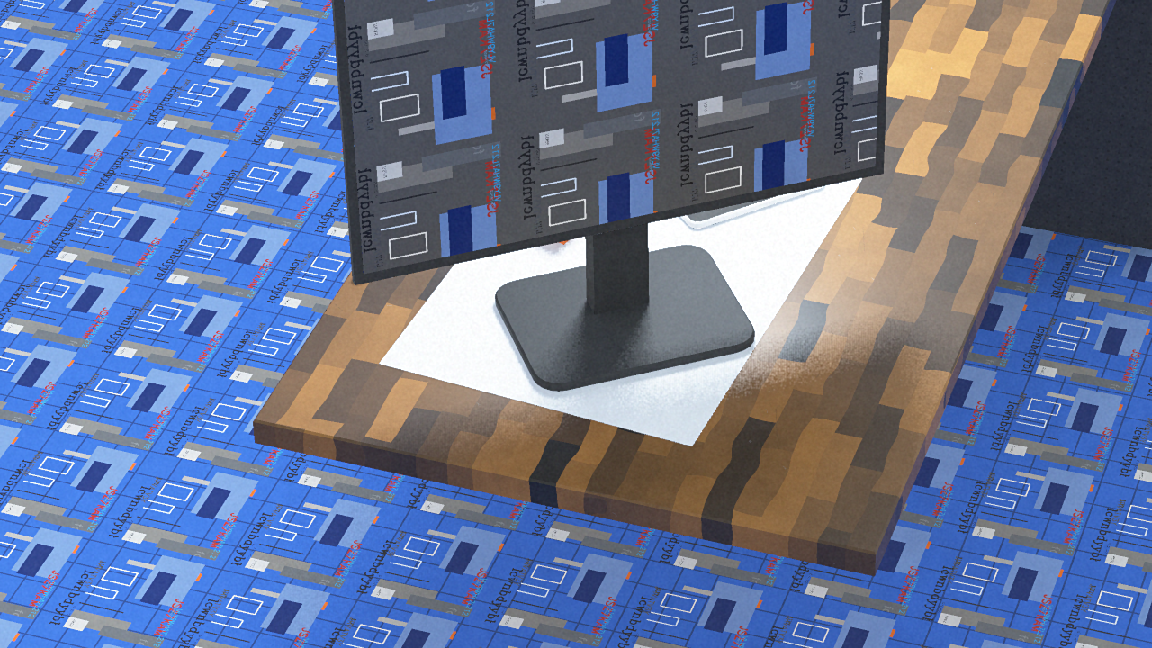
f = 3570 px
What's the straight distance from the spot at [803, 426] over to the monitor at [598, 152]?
32 cm
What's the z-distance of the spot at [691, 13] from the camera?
323 cm
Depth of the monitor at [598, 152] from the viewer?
329 cm
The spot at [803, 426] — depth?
329 cm
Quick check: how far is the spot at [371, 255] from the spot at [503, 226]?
13 cm
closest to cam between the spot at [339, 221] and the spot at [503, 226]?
the spot at [503, 226]
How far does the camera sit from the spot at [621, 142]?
329 cm
